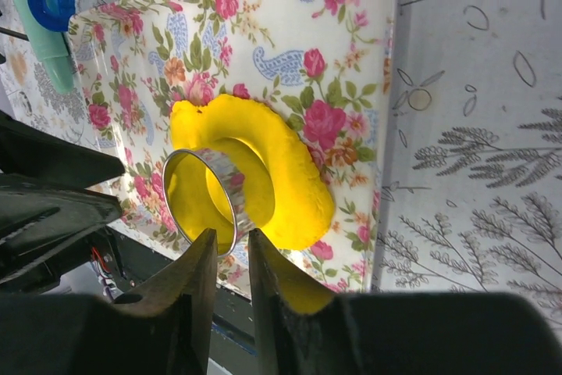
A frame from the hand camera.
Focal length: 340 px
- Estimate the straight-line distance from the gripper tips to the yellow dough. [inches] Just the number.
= 3.4
